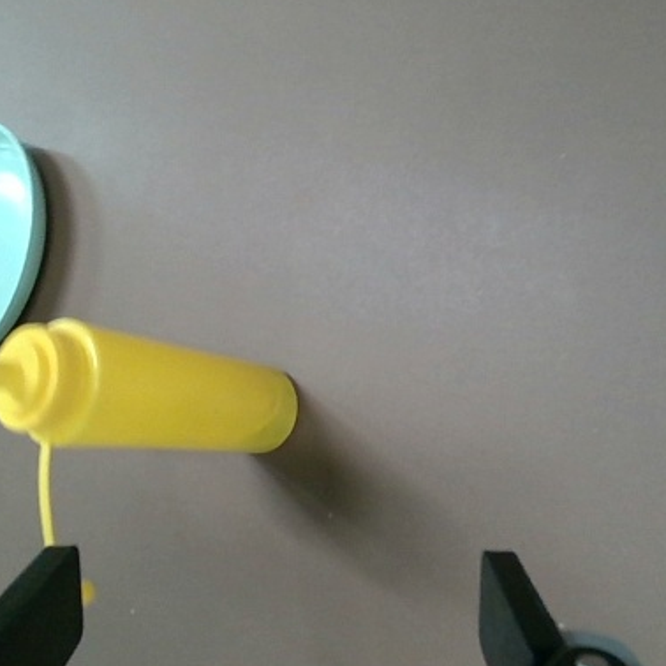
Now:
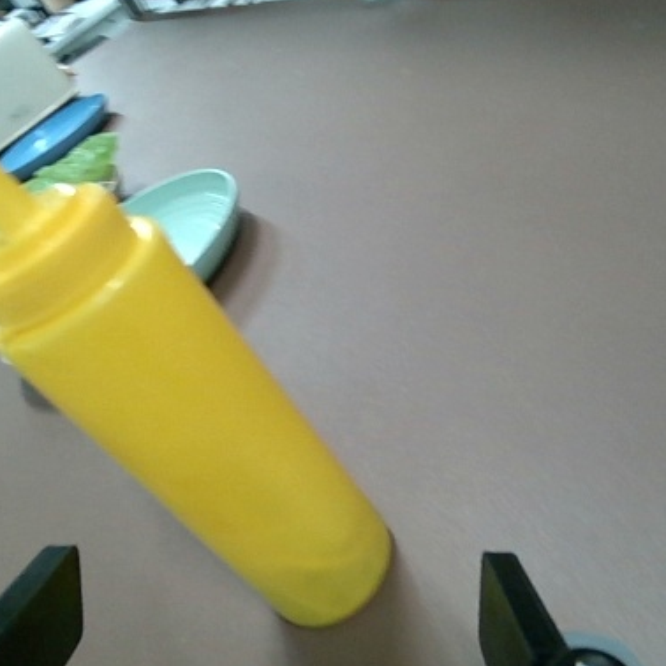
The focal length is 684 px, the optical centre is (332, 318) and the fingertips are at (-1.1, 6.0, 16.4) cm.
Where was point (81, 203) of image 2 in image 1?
[52, 351]
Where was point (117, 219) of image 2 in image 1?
[72, 346]
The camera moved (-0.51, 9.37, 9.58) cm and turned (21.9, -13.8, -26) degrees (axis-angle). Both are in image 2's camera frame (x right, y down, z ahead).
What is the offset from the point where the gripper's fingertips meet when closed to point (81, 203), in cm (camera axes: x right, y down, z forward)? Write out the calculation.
Match in image 1: (52, 351)
Lens distortion: small
With the camera's turn undone = (52, 351) rotated by (-21.9, 13.8, 26) degrees = (171, 517)
Parallax in y = 517 - 203 = 314 px
Pixels from centre = 517 - 318 = 199 px
Depth = (focal length * move down - pixels from centre * move ahead) / parallax = (684 * 9.37 - 199 * 9.58) / 314 = (6409.08 - 1906.42) / 314 = 4502.66 / 314 = 14.3 cm
Right of the camera = (x - centre x) * depth / focal length = (81 - 332) * 14.3 / 684 = -5.2 cm
Down from the camera = (y - centre y) * depth / focal length = (203 - 318) * 14.3 / 684 = -2.4 cm
From the fingertips = (right, down, depth) - fingertips = (-5.2, -2.4, 14.3) - (-1.1, 6.0, 16.4) = (-4.1, -8.4, -2.1) cm
Is that point where the fingertips would close? no
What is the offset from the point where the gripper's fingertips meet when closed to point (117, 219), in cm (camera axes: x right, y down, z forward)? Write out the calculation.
Match in image 1: (72, 346)
Lens distortion: small
With the camera's turn undone = (72, 346) rotated by (-21.9, 13.8, 26) degrees = (189, 522)
Parallax in y = 522 - 219 = 303 px
Pixels from centre = 522 - 318 = 204 px
Depth = (focal length * move down - pixels from centre * move ahead) / parallax = (684 * 9.37 - 204 * 9.58) / 303 = (6409.08 - 1954.32) / 303 = 4454.76 / 303 = 14.7 cm
Right of the camera = (x - centre x) * depth / focal length = (117 - 332) * 14.7 / 684 = -4.6 cm
Down from the camera = (y - centre y) * depth / focal length = (219 - 318) * 14.7 / 684 = -2.1 cm
From the fingertips = (right, down, depth) - fingertips = (-4.6, -2.1, 14.7) - (-1.1, 6.0, 16.4) = (-3.5, -8.1, -1.7) cm
Is that point where the fingertips would close? no
